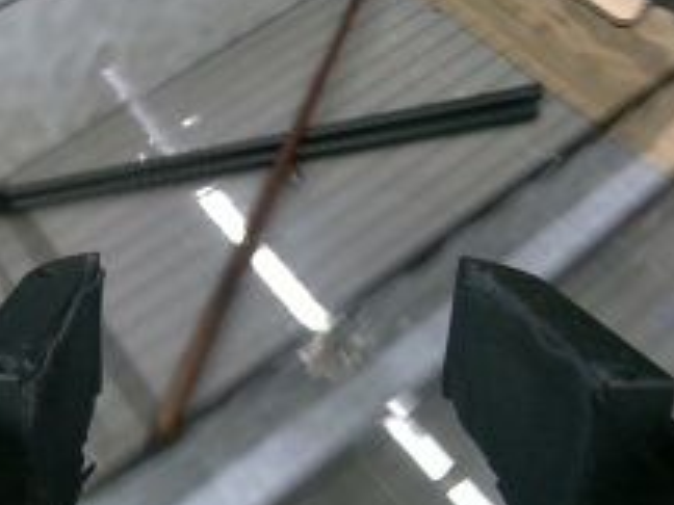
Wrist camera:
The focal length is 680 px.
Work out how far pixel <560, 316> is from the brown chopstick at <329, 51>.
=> 23.6 cm.
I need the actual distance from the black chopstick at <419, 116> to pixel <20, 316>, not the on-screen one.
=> 22.5 cm.
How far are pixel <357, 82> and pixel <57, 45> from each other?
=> 12.6 cm.
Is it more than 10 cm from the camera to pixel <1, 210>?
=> Yes.
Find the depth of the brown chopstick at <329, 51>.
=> 30.1 cm.
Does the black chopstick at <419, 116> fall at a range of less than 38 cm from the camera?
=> Yes.
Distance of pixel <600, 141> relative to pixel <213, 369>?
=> 13.7 cm.
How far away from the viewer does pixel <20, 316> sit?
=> 7.8 cm.
